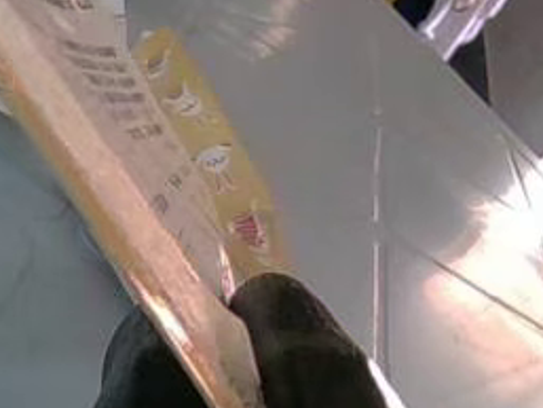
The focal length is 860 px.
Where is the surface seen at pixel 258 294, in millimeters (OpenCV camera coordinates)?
(-1, 9, 87)

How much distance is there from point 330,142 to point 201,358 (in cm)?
30.9

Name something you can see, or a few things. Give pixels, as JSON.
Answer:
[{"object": "thin wrapper", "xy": [83, 113]}]

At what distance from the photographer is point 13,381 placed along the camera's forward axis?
149 millimetres

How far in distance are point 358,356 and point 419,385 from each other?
20.0cm

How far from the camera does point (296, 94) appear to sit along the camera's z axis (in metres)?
0.390

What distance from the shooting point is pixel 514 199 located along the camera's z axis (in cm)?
49.6

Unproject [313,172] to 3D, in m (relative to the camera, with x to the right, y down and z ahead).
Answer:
(0.016, -0.012, 0.336)

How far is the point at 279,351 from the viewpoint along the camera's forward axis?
0.233ft

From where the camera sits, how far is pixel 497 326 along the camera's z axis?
343 mm

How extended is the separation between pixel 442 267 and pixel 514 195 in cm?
16.4

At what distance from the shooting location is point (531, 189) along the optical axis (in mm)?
536

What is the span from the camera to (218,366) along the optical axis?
68 millimetres

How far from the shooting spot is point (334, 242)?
0.301m
